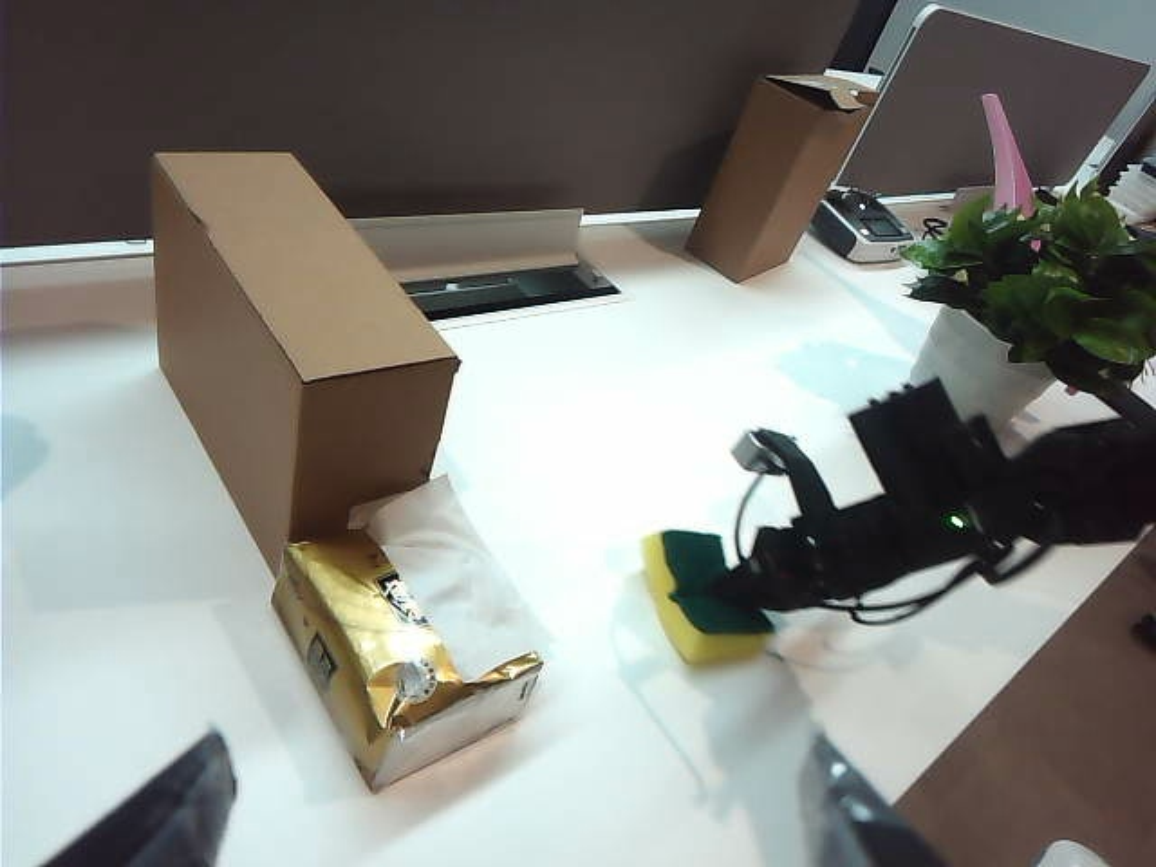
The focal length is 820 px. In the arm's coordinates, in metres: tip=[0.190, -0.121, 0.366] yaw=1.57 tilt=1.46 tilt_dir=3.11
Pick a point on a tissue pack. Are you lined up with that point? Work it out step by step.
Tissue pack: pixel (407, 658)
Where the gripper would land, going straight down: below the picture
Gap right in the picture ~ -0.021 m
Gap up in the picture ~ 0.229 m
Picture right, in the arm's axes = (cos(yaw), sin(yaw)) = (cos(1.57), sin(1.57)) = (0.001, 1.000)
Picture up, in the arm's axes = (-sin(yaw), cos(yaw)) = (-1.000, 0.001)
Move = gap right * picture right + gap up * picture up = -0.021 * (0.001, 1.000) + 0.229 * (-1.000, 0.001) = (-0.229, -0.021) m
Goal = tip + move = (0.190, -0.121) + (-0.229, -0.021) = (-0.039, -0.142) m
Distance to move = sqrt((-0.229)**2 + (-0.021)**2) = 0.230 m
Lined up (within 0.02 m)? 0.230 >= 0.02, so no
